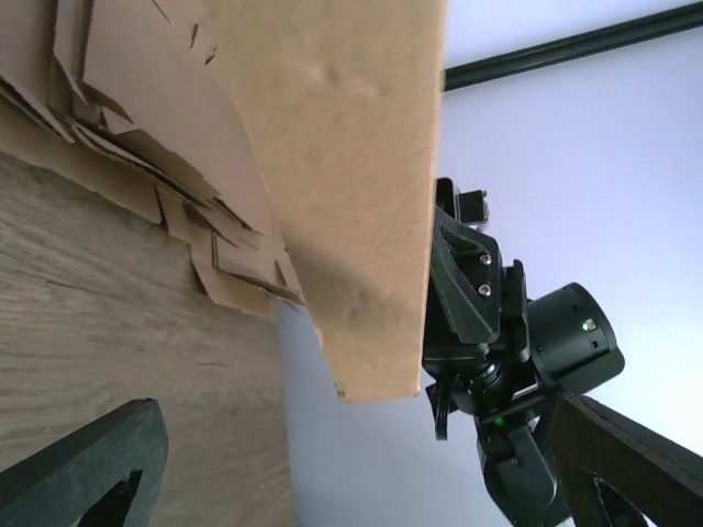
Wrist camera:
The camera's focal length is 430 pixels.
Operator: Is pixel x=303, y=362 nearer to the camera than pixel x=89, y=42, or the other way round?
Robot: Pixel x=89, y=42
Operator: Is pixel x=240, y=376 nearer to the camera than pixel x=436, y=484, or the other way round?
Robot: Pixel x=240, y=376
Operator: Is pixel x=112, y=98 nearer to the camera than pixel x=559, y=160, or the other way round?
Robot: Pixel x=112, y=98
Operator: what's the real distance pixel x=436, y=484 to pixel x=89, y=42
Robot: 0.695 m
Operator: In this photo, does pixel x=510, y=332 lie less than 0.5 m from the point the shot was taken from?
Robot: Yes
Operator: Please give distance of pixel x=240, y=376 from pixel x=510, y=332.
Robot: 0.395 m
